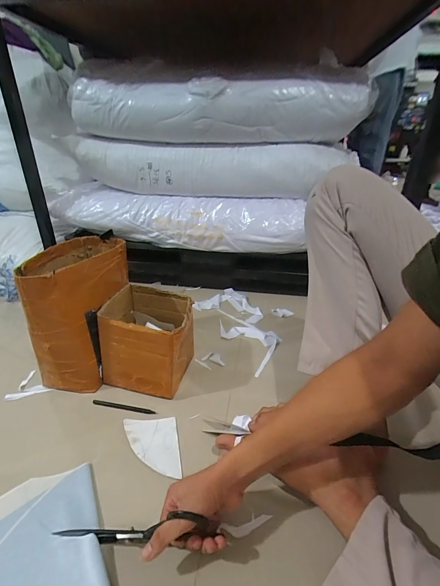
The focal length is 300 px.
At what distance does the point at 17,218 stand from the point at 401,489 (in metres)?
1.401

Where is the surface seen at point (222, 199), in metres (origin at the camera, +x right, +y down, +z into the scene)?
(0.008, -0.313, 1.012)

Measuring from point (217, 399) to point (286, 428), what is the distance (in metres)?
0.274

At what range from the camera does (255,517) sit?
1.444ft

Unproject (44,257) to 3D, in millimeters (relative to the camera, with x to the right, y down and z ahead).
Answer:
(-360, -73, 623)

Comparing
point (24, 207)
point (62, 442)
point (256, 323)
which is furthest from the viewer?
point (24, 207)

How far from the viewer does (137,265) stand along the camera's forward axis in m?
1.060

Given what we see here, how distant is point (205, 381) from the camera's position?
2.238ft

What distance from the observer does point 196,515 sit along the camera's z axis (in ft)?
1.187

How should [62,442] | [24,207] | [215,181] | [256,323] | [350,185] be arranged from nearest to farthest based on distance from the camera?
1. [350,185]
2. [62,442]
3. [256,323]
4. [215,181]
5. [24,207]

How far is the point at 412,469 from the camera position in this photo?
1.642 ft

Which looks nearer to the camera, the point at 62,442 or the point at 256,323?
the point at 62,442

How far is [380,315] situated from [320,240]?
0.522 feet

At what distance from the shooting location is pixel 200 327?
2.876ft

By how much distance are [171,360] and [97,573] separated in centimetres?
31.3

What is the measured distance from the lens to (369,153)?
2.004 m

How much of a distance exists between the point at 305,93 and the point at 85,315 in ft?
2.939

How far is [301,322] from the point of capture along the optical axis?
0.899m

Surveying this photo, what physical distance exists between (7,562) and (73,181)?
1.220 meters

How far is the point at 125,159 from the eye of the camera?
1.041 m

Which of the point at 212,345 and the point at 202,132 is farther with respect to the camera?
the point at 202,132

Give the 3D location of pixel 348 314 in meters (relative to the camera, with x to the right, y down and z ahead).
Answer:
(0.212, 0.035, 0.502)
